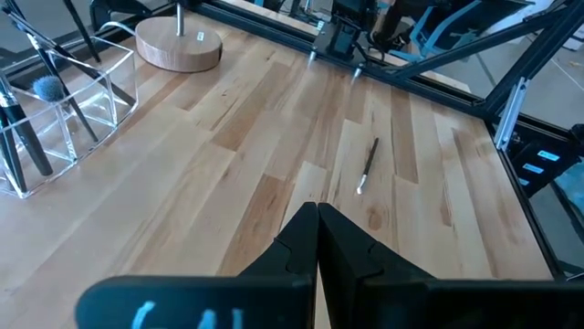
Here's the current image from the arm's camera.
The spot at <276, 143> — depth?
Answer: 0.429 metres
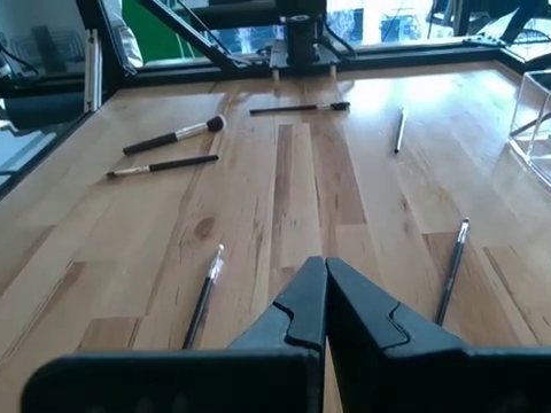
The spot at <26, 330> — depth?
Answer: 0.285 metres
